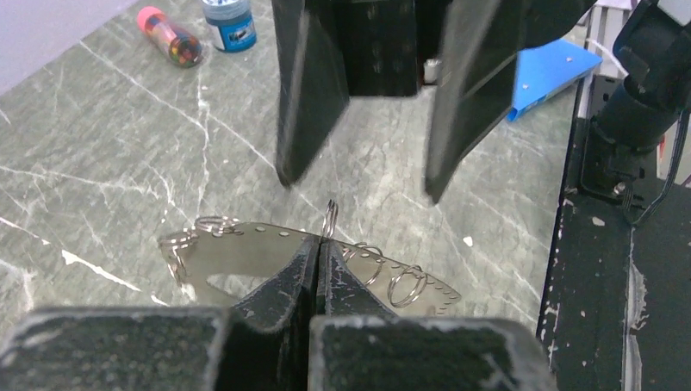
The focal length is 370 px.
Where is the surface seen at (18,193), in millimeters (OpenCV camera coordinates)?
(-362, -2, 399)

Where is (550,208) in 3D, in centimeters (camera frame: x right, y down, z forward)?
(20.7, 1.4, 37.7)

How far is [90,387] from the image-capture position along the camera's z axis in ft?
0.10

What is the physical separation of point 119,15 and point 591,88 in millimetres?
721

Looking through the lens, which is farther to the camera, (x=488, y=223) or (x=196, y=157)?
(x=196, y=157)

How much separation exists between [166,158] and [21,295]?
189 millimetres

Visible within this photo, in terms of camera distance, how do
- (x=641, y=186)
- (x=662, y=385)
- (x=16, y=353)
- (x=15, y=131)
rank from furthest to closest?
1. (x=15, y=131)
2. (x=641, y=186)
3. (x=662, y=385)
4. (x=16, y=353)

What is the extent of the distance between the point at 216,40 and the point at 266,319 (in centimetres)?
55.1

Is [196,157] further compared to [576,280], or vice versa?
[196,157]

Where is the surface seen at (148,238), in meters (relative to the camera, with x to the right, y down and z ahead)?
(-0.197, 0.043, 0.364)

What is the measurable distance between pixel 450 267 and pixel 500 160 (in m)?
0.15

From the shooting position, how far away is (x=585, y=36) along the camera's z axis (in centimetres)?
54.5

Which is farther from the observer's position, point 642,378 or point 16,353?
point 642,378

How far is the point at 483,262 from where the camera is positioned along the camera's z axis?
0.34 meters

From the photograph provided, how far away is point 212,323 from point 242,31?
561 millimetres

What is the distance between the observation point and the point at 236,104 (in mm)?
475

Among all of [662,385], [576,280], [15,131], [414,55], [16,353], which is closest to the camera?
[16,353]

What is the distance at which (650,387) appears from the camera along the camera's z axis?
0.918 ft

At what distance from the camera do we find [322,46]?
0.523 ft

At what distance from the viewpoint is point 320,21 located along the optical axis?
156mm

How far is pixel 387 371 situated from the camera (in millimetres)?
31

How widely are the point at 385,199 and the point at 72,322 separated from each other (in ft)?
1.18

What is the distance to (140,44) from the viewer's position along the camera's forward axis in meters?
0.56
